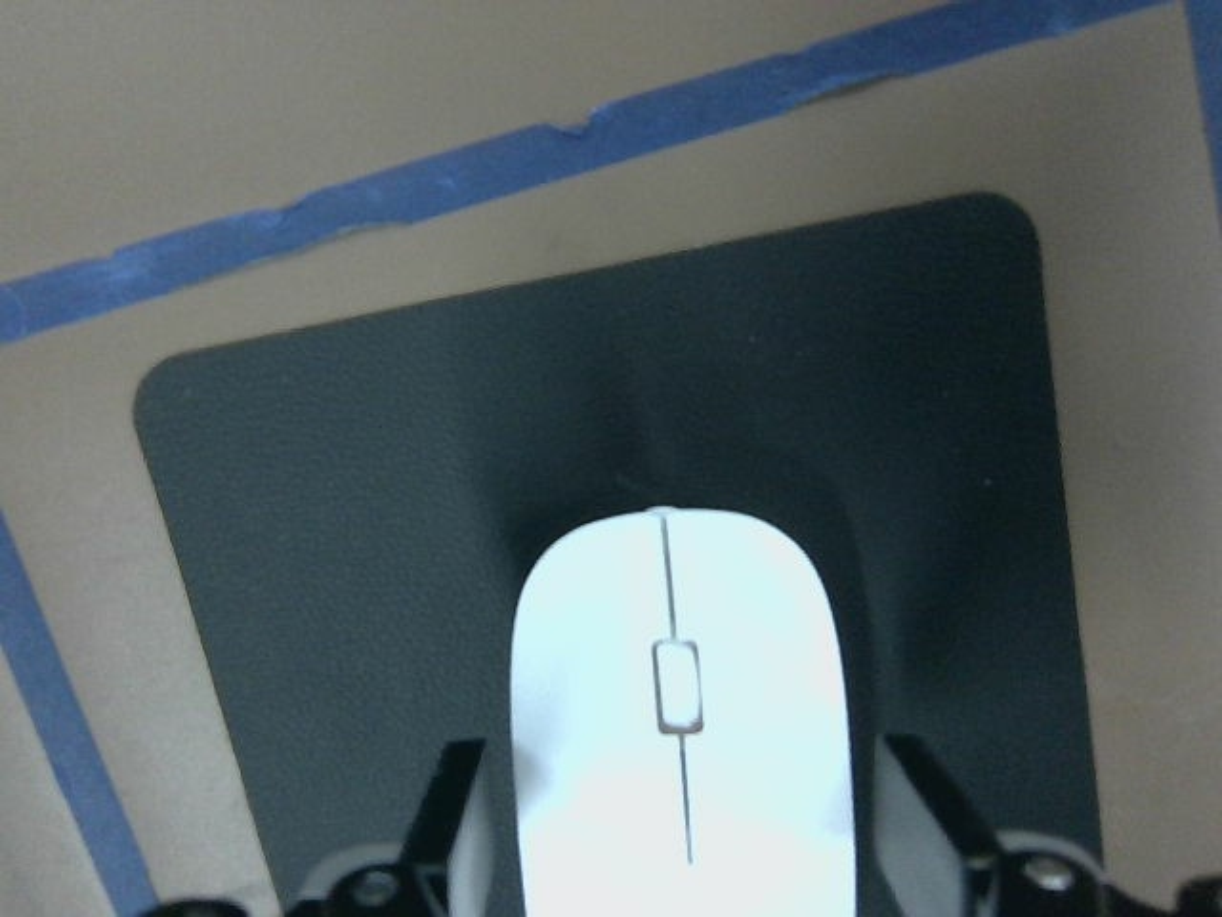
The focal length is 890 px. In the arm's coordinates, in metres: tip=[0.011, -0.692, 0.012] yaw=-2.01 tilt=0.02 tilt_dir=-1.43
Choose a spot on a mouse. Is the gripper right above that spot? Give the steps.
Mouse: pixel (678, 746)
Where the gripper would land: (680, 778)
Gap right in the image ≈ -0.001 m
Gap up in the image ≈ 0.009 m
Image right, in the arm's axes = (cos(yaw), sin(yaw)) = (cos(-2.01), sin(-2.01)) = (-0.425, -0.905)
Image up, in the arm's axes = (-sin(yaw), cos(yaw)) = (0.905, -0.425)
Move = gap right × image right + gap up × image up = -0.001 × (-0.425, -0.905) + 0.009 × (0.905, -0.425) = (0.009, -0.003) m
Goal = tip + move = (0.011, -0.692) + (0.009, -0.003) = (0.020, -0.695) m
Length of the move = √(0.009² + (-0.003)²) = 0.009 m
Lined up (within 0.02 m)? 0.009 < 0.02, so yes
